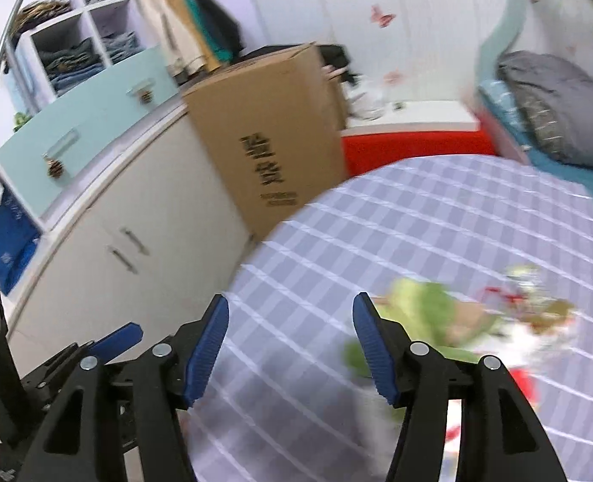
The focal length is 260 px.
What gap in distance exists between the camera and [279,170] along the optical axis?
3.041 feet

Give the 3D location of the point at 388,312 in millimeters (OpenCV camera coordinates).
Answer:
(75, 58, 200)

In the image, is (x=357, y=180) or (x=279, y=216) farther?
(x=279, y=216)

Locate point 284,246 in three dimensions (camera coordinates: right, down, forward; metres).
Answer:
(-0.014, 0.006, 0.298)

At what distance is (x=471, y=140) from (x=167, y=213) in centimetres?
127.0

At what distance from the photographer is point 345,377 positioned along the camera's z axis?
0.185m

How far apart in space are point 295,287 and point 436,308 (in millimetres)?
134

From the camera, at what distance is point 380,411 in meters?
0.158

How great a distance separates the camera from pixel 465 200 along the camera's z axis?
26.3 cm

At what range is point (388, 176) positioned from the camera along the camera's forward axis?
32.8 cm

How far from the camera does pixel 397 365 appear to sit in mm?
71

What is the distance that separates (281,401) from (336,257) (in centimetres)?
15.0

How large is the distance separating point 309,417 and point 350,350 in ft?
0.211

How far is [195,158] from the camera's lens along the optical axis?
902 millimetres

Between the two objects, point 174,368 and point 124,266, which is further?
point 124,266

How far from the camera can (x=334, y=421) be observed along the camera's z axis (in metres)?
0.163

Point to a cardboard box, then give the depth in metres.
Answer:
(273, 140), 0.832 metres

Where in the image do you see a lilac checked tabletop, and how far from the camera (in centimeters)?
(439, 208), 26.8 centimeters

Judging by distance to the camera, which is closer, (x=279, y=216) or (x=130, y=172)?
(x=130, y=172)
